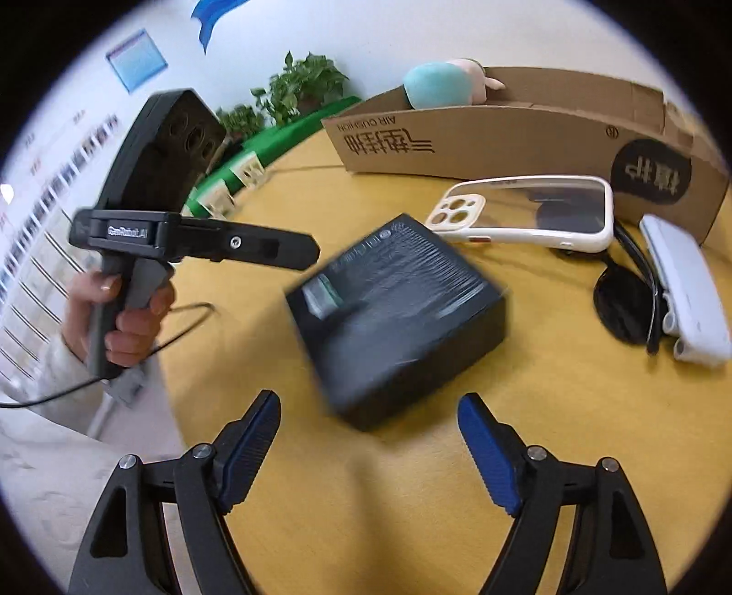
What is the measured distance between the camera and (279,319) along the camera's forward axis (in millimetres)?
269

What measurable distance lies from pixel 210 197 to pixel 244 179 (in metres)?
0.120

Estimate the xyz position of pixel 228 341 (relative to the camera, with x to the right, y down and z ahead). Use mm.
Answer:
(-153, 31, 286)

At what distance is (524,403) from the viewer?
136 mm

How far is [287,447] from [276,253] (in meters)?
0.137

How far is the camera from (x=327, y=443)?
0.176 m

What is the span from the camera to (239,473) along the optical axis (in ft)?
0.234

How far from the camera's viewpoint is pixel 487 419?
0.093 metres

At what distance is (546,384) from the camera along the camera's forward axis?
0.136 m

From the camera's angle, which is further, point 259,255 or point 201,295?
point 201,295

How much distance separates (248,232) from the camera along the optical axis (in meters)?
0.148

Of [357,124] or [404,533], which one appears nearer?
[404,533]

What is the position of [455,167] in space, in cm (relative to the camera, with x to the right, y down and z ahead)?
(9.1, -14.9, 24.7)

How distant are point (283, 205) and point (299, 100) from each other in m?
1.062

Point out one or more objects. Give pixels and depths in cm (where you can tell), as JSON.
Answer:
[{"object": "cardboard box", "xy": [503, 137], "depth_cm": 18.1}, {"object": "white case", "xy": [681, 293]}, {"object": "teal plush", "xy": [439, 87], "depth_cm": 33.1}]

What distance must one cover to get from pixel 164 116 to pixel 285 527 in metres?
0.286

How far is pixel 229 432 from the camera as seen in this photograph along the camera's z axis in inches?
3.30

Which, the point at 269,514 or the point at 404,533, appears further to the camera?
the point at 269,514
